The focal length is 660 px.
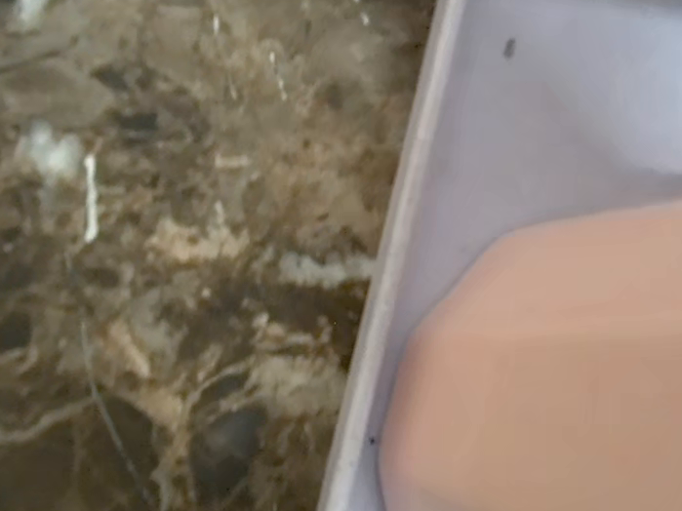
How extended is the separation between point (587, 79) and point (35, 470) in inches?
4.68

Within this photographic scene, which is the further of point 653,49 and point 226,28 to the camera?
point 653,49

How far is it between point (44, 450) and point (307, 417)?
0.135 ft

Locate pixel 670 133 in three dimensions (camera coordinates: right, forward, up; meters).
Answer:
(0.065, 0.138, 0.023)

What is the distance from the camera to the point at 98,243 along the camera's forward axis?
0.10 meters

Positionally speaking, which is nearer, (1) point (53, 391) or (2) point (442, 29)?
(1) point (53, 391)

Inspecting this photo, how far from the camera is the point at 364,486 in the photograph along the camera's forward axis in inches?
4.33

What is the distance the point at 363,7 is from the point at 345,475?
0.08m

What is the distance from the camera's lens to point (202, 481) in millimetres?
101

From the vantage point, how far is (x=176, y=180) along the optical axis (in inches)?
4.09

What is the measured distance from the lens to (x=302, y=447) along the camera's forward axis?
107 millimetres

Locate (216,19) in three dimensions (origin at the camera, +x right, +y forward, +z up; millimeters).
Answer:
(-21, 109, 37)

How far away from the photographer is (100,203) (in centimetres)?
9.9

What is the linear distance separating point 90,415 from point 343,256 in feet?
0.15

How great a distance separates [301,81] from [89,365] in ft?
0.18

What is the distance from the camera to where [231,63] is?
0.357 ft

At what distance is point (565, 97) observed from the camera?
0.432ft

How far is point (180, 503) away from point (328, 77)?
7.0 centimetres

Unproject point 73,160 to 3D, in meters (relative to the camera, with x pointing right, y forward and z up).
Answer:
(-0.042, 0.099, 0.014)

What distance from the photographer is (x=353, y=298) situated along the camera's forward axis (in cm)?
11.2
